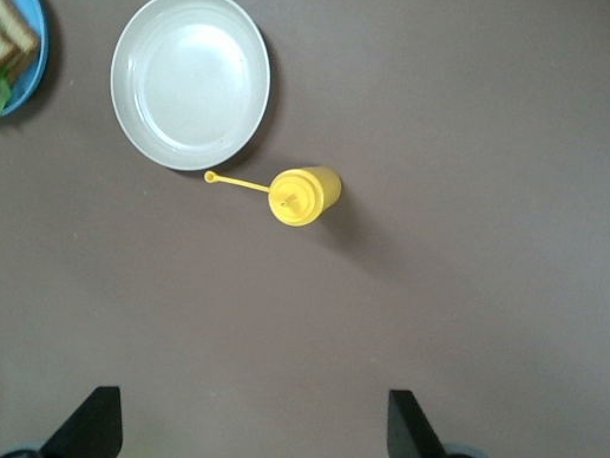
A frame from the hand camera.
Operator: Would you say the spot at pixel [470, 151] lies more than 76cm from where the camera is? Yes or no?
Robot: no
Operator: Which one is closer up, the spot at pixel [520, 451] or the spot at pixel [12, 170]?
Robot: spot at pixel [520, 451]
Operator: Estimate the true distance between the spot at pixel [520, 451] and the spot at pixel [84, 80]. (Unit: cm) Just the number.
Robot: 67.6
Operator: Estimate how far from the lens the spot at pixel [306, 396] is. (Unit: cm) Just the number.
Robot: 55.1
